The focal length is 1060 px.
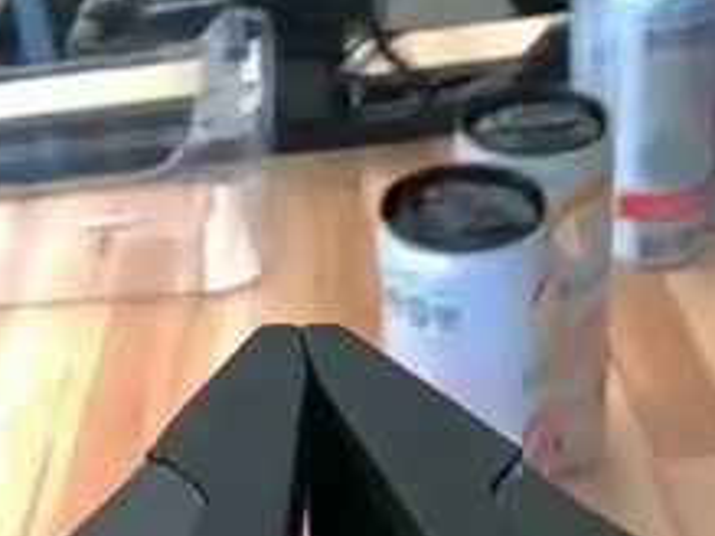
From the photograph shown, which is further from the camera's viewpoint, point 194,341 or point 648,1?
point 194,341

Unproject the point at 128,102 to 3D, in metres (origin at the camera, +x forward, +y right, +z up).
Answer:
(0.787, -0.176, 0.126)

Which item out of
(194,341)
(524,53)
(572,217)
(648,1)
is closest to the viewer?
(572,217)

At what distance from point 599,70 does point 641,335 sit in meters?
0.134

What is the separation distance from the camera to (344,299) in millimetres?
585

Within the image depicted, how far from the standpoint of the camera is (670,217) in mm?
570

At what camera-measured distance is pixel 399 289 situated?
1.156 feet

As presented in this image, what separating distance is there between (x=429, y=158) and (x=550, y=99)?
11.56 inches

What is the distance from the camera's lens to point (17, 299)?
1.999 ft

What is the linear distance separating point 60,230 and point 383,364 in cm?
60.2

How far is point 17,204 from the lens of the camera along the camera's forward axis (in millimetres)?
699

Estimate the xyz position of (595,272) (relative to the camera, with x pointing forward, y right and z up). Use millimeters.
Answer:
(420, 89, -1)

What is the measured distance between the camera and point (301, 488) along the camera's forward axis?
0.250 feet

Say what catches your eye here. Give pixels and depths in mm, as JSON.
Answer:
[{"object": "can", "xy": [475, 302], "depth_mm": 343}]

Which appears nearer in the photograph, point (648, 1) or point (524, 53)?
point (648, 1)

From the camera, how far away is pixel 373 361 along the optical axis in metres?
0.096

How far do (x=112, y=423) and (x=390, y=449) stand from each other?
1.498 ft

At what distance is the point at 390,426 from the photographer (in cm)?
8.3
